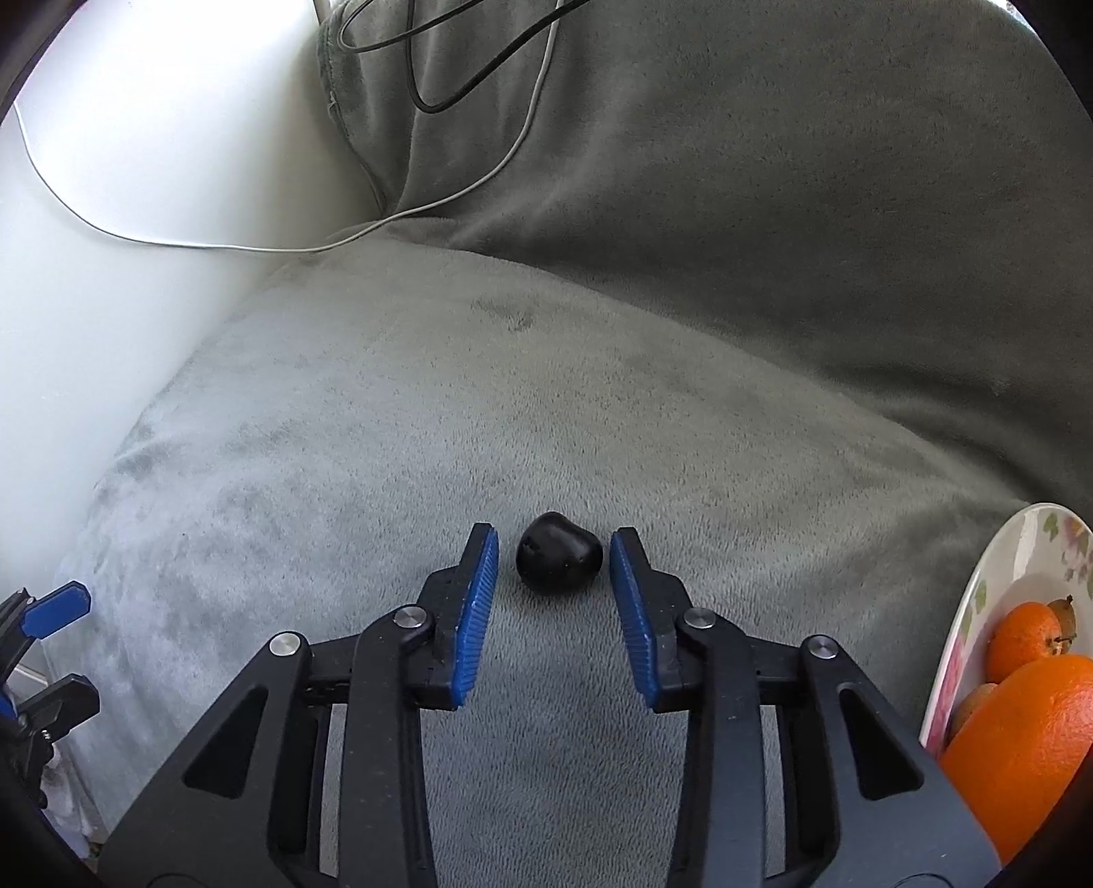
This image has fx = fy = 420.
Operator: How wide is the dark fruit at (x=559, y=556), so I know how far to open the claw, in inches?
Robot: 1 inch.
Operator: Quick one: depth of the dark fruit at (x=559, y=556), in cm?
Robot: 11 centimeters.
